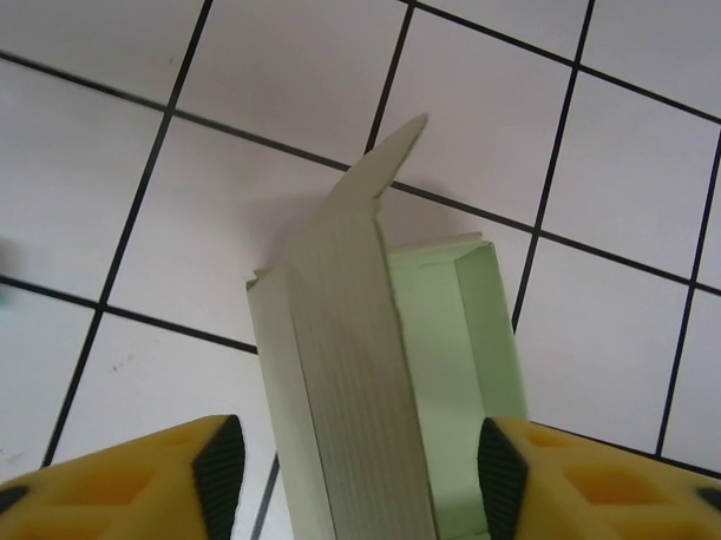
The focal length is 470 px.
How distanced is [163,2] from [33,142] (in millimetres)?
93

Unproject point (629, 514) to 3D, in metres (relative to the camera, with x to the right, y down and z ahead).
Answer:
(0.034, 0.031, 0.058)

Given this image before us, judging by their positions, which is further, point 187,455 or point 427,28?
point 427,28

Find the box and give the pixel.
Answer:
(368,371)

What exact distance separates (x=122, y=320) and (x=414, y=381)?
0.145m

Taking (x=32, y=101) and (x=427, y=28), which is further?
(x=427, y=28)

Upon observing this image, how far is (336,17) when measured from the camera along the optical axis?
0.244 meters

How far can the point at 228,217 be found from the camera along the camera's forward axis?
0.748 feet

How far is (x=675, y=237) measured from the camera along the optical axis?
10.53 inches

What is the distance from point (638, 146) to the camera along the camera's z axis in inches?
10.54

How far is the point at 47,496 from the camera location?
6.1 centimetres

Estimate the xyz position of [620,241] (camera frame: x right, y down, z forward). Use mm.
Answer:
(145, -16, 261)

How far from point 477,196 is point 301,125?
0.326 ft

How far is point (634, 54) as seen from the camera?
271 mm

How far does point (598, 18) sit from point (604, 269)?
146 millimetres

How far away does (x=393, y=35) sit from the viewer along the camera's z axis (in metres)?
0.248

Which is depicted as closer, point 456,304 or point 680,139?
point 456,304

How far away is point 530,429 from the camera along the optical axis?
8.3 centimetres
